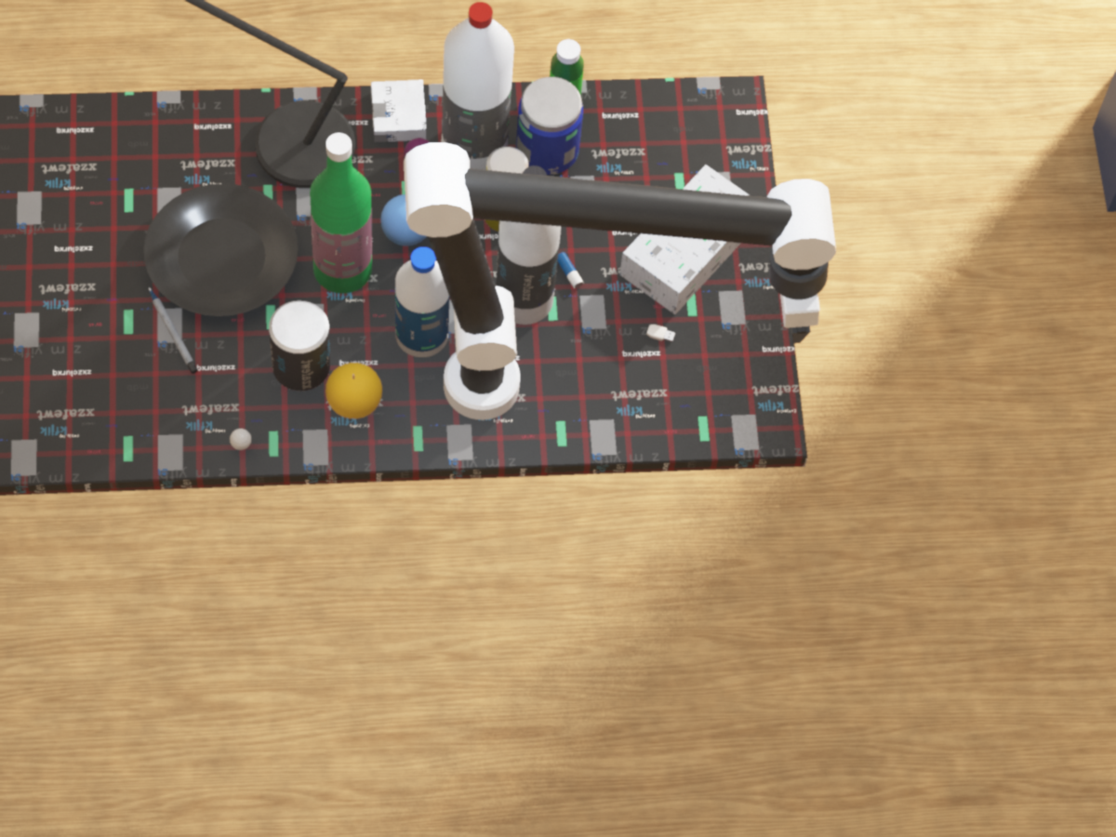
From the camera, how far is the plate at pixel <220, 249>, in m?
3.73 metres.
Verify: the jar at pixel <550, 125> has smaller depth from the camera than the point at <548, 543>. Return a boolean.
True
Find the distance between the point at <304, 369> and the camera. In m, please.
3.59 metres.
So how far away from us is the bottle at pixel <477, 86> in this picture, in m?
3.61 metres.
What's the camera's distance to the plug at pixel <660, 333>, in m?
3.70 metres.
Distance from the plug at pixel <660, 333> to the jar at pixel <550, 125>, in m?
0.30 metres.
